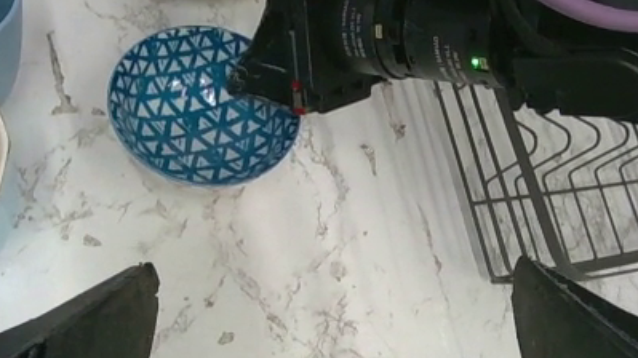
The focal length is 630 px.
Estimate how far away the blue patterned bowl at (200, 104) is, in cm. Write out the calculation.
Actual size ≈ 11.0 cm
Edges: (149, 35), (242, 182)
Size in the image = √((242 − 149)² + (182 − 35)²) = 174 px
Distance = focal length × actual size ÷ size in the image = 630 × 11.0 ÷ 174 = 39.8 cm
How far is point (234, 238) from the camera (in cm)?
42.7
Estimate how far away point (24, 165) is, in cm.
39.1
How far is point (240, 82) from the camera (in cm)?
40.3
